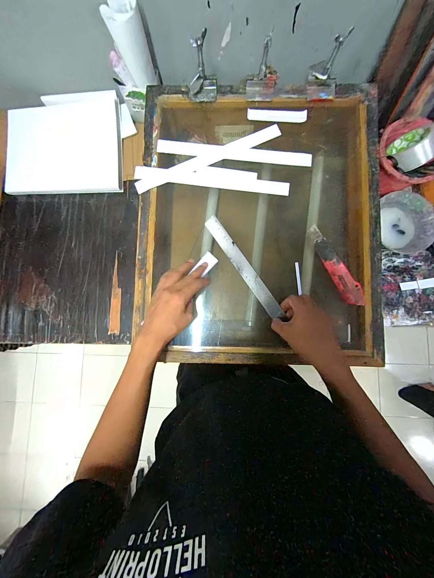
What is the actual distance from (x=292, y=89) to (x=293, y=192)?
20.7 cm

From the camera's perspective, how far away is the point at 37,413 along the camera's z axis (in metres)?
1.359

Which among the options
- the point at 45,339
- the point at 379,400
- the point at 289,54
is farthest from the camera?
the point at 379,400

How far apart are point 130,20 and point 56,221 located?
485mm

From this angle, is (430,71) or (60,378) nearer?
(430,71)

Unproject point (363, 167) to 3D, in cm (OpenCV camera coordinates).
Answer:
(31.0, -25.8, 45.6)

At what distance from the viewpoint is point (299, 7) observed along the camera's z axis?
43.3 centimetres

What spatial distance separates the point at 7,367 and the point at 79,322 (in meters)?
1.348

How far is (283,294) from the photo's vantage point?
0.561 metres

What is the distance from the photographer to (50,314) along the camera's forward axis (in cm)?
59.9

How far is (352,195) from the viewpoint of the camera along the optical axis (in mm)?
483

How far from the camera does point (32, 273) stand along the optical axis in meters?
0.611

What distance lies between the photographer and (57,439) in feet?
4.543

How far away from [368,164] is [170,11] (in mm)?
512

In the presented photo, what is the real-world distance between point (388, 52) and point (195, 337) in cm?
71.4

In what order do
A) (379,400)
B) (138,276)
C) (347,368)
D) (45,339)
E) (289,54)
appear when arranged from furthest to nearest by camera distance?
(379,400)
(45,339)
(289,54)
(138,276)
(347,368)

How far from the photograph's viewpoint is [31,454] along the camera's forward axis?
1.340 m

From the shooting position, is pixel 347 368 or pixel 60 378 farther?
pixel 60 378

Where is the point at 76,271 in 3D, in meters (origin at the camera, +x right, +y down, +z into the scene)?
(-0.399, -0.049, 0.611)

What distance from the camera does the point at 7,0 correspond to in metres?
0.606

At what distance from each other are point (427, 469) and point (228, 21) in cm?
231.8

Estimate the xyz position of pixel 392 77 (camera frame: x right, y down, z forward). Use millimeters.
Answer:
(376, -454, 461)

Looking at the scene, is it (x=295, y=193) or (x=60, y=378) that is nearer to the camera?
(x=295, y=193)
